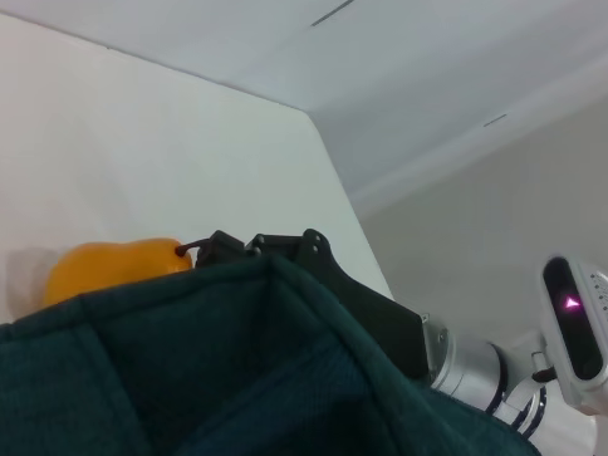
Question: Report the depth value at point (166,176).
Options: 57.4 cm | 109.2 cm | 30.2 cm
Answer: 57.4 cm

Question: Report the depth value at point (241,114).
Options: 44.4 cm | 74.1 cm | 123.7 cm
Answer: 74.1 cm

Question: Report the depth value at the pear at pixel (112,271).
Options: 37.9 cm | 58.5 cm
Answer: 37.9 cm

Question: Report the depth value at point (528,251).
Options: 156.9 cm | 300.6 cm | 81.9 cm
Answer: 156.9 cm

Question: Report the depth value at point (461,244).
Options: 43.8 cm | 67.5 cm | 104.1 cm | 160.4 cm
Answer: 160.4 cm

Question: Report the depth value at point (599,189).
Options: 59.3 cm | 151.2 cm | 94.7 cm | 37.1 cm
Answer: 151.2 cm

